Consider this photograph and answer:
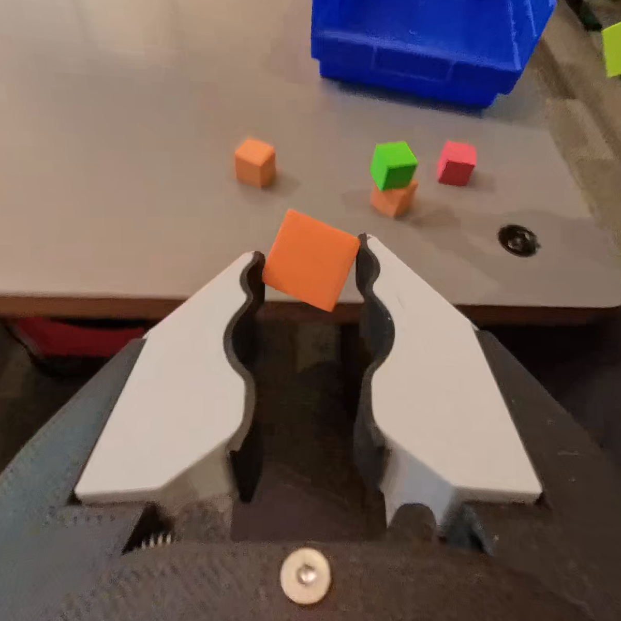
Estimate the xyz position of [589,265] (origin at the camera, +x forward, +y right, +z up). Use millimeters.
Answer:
(333, 225, 38)

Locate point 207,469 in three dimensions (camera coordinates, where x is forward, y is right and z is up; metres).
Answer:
(0.068, -0.016, -0.025)

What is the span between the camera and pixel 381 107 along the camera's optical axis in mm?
422

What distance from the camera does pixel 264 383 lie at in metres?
0.953

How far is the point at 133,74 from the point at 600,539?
50.7cm

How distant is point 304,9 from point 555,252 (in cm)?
43.6

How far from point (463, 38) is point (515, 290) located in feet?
1.239

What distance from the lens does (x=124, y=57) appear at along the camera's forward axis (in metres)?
0.436

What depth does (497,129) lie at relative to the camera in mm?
417

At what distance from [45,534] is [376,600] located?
0.046 m

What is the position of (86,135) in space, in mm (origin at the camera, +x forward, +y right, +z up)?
(371, -201, 159)

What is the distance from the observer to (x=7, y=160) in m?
0.348

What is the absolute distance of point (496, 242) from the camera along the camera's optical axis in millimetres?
338

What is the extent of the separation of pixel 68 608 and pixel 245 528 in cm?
85.3

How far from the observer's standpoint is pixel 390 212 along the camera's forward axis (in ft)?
1.118

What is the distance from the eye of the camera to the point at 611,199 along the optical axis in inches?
52.42

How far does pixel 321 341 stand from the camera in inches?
39.99
